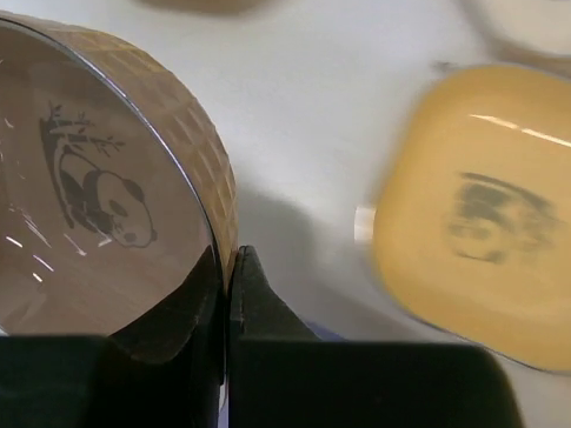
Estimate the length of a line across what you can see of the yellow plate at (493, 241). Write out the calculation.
Physical span: about 15.3 cm
Opposite edges: (494, 66), (494, 348)
Span in pixels = 348 - 66 = 282 px
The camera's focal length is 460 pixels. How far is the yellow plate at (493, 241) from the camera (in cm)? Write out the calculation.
Depth = focal length * physical span / span in pixels = 460 * 15.3 / 282 = 25.0 cm
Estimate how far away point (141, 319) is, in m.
0.087
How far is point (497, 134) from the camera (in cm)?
26.8
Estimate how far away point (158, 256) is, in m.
0.171
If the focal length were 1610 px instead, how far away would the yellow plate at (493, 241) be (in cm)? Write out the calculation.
Depth = focal length * physical span / span in pixels = 1610 * 15.3 / 282 = 87.4 cm
